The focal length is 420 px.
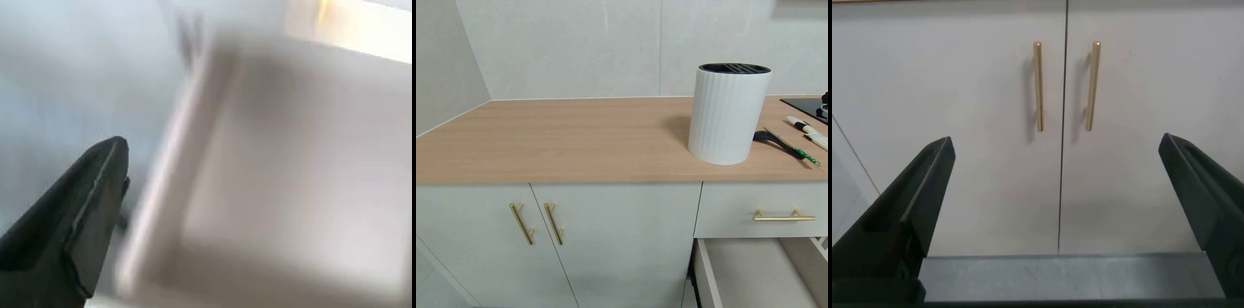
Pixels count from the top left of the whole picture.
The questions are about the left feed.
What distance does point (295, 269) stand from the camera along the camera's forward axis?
51.4 centimetres

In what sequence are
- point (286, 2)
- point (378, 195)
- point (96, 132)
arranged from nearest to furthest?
point (286, 2)
point (378, 195)
point (96, 132)

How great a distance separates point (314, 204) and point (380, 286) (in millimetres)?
129

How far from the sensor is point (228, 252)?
536mm

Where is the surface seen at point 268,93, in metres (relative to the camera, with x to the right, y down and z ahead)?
(0.083, -0.079, 0.540)

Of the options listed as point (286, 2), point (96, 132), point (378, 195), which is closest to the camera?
point (286, 2)

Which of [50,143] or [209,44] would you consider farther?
[50,143]

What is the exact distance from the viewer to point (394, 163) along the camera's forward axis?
19.41 inches

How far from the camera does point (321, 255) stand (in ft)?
1.659

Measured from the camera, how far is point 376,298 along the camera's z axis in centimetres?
49.1

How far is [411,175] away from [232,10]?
0.303 metres

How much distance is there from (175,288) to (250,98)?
265 millimetres

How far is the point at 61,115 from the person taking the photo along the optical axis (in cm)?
102.6

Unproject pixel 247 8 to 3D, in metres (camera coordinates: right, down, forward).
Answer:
(0.035, -0.123, 0.348)

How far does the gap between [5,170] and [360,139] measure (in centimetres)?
84.1

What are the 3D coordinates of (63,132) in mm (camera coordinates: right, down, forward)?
(-328, -49, 1018)

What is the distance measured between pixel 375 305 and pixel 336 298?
0.048 metres

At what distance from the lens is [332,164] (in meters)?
0.510

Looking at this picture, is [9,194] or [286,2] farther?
[9,194]

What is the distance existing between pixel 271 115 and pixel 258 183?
0.091 m

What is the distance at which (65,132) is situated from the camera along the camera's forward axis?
1017mm

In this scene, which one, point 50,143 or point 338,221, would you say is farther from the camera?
point 50,143

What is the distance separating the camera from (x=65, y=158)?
3.312ft
